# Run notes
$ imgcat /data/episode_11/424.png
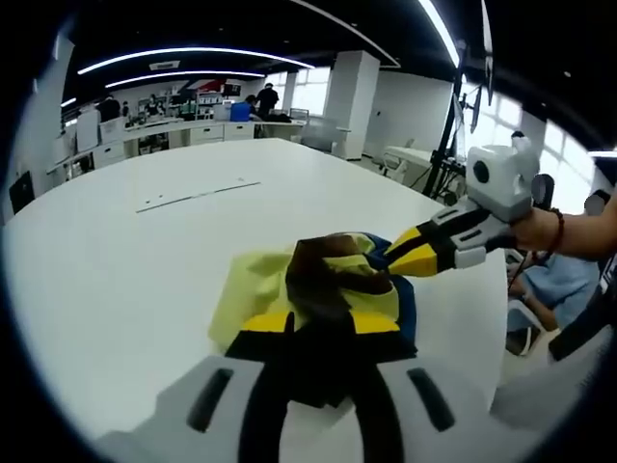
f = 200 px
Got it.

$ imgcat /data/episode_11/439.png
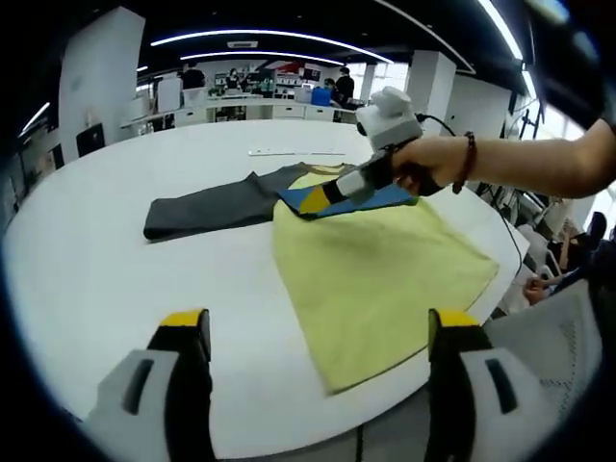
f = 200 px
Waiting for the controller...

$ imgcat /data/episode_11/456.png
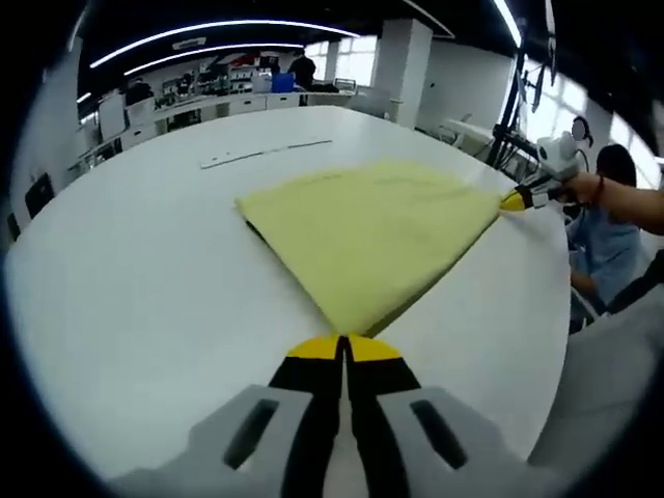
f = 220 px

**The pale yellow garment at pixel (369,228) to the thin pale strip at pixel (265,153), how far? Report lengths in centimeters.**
Roughly 28.7 cm.

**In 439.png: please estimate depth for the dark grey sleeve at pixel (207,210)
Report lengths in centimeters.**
The depth is 27.8 cm.

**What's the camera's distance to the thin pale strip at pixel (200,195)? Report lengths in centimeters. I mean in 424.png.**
The depth is 36.3 cm.

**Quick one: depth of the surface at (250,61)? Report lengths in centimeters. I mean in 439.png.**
That's 455.2 cm.

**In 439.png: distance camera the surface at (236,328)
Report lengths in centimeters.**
About 15.8 cm.

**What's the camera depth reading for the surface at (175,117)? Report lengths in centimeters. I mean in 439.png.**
152.2 cm, roughly.

